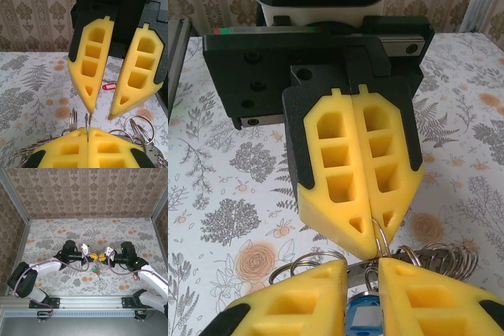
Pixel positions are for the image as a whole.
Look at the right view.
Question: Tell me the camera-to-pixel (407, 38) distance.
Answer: 13.1 centimeters.

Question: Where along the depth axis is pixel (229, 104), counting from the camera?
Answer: 13.0 centimeters.

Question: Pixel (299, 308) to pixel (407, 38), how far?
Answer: 12.4 centimeters.

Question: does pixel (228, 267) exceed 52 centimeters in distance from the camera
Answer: Nope.

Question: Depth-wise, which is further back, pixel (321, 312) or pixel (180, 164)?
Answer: Pixel (180, 164).

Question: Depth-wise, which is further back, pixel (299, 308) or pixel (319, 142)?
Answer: Pixel (319, 142).

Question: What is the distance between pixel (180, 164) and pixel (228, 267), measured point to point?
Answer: 16.2 centimeters.

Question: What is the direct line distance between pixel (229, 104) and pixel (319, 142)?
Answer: 5.4 centimeters.

